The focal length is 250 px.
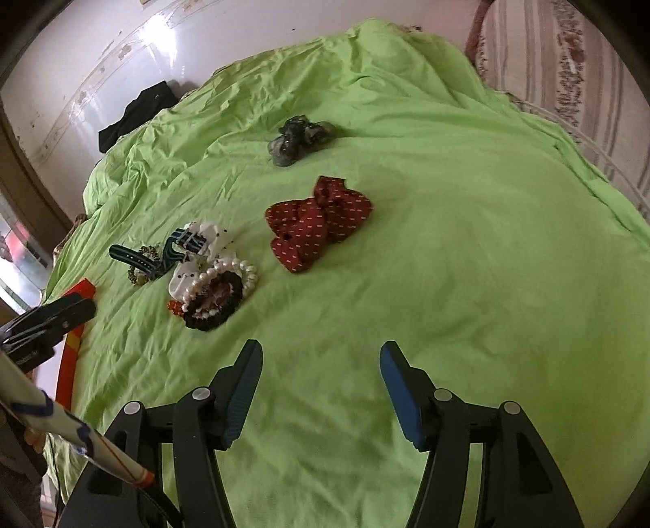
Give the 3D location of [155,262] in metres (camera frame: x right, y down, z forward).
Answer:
(-0.217, -0.023, 0.274)

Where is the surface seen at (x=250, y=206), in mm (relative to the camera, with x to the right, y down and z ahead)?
(-89, -92, 296)

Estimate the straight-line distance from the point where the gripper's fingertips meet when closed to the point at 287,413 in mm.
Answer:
52

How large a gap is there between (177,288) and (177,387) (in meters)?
0.099

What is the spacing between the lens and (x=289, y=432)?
13.0 cm

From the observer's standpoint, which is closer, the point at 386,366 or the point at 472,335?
the point at 386,366

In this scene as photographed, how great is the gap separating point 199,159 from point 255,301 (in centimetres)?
42.1

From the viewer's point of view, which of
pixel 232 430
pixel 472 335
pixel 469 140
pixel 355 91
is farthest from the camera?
pixel 355 91

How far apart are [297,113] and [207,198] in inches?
9.05

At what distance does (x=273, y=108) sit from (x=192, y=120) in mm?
191

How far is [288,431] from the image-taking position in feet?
0.426

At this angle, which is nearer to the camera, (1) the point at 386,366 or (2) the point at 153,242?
(1) the point at 386,366

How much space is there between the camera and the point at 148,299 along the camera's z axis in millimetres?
237

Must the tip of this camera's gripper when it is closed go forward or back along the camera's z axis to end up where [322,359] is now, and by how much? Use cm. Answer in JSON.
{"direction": "forward", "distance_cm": 2.5}

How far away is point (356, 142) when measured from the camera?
31.6cm

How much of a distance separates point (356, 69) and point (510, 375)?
47.3 centimetres

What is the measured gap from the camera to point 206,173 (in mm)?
406

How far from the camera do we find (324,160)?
31.2 centimetres

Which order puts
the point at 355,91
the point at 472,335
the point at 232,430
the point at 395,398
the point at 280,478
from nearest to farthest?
the point at 232,430
the point at 395,398
the point at 280,478
the point at 472,335
the point at 355,91

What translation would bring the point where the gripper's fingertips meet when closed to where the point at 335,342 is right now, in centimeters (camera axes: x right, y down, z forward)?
(0.8, 0.4, 3.0)

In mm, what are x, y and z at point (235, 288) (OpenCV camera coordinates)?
(-74, 7, 206)

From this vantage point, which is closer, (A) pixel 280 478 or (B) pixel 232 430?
(B) pixel 232 430

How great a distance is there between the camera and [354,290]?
0.586 feet

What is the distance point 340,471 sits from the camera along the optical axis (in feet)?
0.351

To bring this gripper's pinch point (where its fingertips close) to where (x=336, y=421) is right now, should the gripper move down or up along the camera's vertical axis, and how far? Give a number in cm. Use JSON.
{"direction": "down", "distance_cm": 4.5}

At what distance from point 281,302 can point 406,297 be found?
0.094m

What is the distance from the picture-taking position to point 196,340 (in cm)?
19.4
